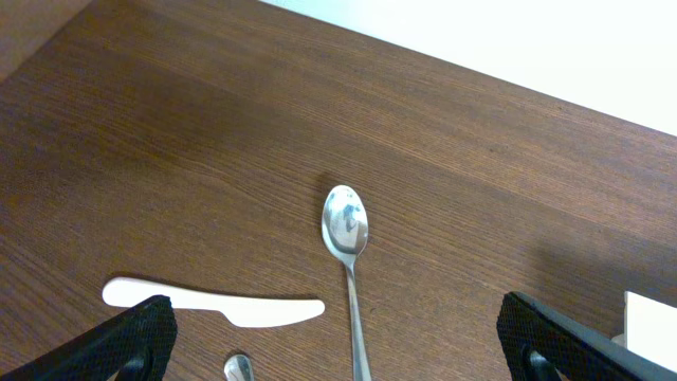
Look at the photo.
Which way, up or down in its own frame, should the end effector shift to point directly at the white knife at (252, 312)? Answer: down
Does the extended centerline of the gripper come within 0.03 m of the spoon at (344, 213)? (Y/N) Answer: N
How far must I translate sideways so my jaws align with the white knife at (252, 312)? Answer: left 0.070 m
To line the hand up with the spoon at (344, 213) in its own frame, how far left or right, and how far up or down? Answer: right 0.004 m / down 0.075 m
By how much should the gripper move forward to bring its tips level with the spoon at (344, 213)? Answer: ~0.187 m
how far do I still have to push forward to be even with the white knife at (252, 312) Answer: ~0.134 m
